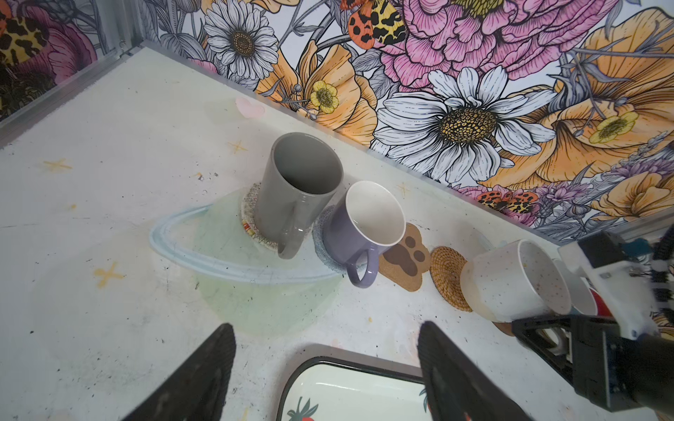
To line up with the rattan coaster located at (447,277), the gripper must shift right.
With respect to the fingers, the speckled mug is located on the right.
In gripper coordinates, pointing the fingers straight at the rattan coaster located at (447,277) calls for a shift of 21.0 cm to the right and 20.5 cm down.
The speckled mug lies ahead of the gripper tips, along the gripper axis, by 15.7 cm.
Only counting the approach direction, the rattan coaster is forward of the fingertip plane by 24.9 cm.
